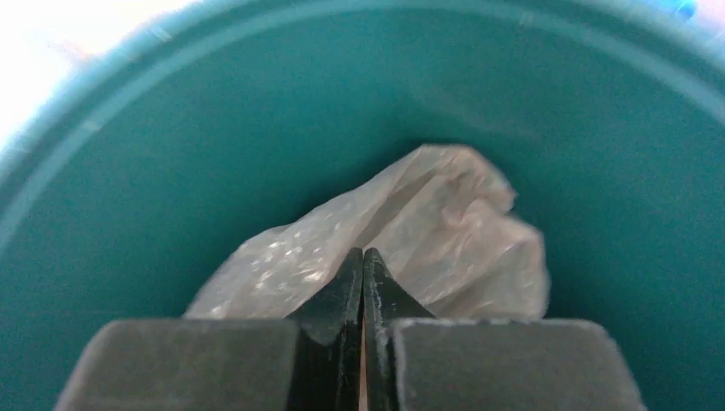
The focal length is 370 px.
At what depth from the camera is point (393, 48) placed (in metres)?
0.112

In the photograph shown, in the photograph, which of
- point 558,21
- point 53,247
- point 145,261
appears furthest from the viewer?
point 145,261

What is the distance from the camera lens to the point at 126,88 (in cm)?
10.2

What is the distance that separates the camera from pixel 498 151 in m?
0.141

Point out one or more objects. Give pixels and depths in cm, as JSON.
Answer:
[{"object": "bin", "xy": [128, 171], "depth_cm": 11.9}, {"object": "bag", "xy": [427, 223], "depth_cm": 14.0}]

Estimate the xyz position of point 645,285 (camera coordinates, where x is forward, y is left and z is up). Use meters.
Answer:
(0.132, -0.101, -0.027)

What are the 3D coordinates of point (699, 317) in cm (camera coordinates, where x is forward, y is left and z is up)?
(11.7, -10.7, -3.4)

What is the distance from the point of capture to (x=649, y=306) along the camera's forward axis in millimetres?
133

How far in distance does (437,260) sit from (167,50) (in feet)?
0.363

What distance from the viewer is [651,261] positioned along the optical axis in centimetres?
12.5

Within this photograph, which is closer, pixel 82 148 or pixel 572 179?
pixel 82 148

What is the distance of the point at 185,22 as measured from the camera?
9.6 cm

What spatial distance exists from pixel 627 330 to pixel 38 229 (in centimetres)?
20.9

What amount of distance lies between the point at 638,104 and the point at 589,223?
0.183 ft

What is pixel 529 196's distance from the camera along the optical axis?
5.93 inches

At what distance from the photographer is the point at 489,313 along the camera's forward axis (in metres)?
0.146

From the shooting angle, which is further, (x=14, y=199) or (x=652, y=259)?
(x=652, y=259)
